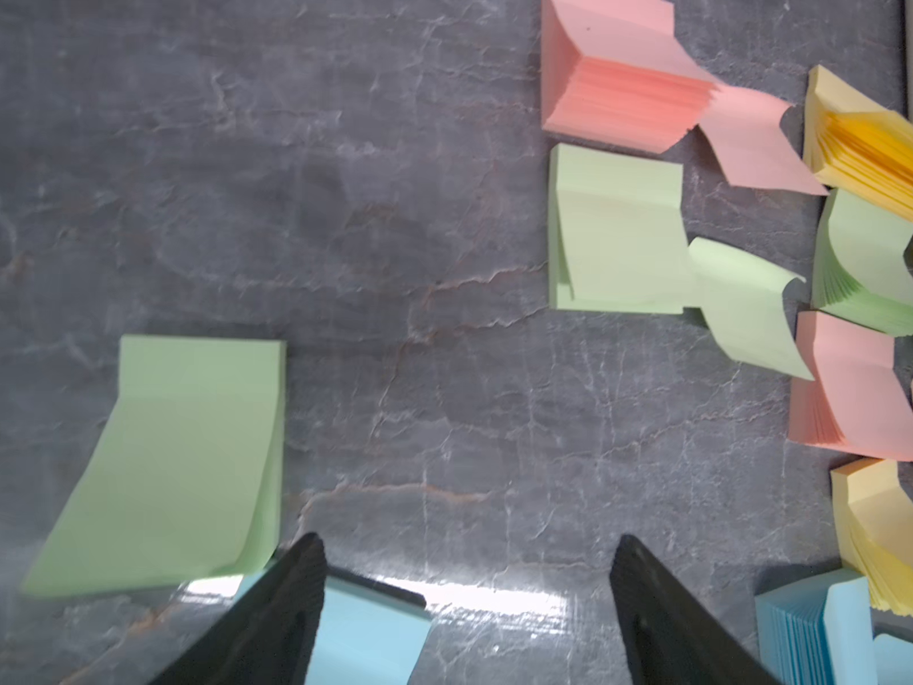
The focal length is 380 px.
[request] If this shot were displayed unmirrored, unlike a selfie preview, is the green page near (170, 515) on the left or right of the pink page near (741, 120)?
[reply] left
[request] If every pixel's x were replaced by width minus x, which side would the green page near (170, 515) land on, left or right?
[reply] right
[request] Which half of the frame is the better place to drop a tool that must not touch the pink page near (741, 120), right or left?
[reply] left
